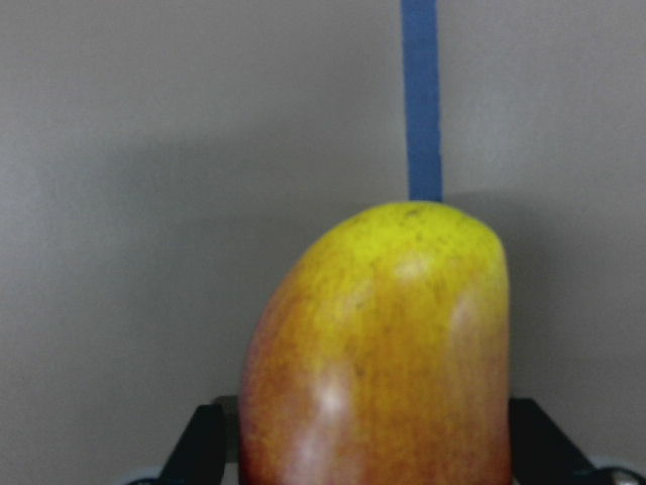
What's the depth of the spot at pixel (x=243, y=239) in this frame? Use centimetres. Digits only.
14.3
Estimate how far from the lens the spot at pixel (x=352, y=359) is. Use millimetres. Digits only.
100
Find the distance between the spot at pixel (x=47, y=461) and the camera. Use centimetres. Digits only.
15.1
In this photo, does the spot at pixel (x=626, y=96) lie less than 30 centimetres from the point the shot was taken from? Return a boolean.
true
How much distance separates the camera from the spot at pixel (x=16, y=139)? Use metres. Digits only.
0.137
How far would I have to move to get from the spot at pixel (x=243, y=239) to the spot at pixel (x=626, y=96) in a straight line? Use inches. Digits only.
4.8
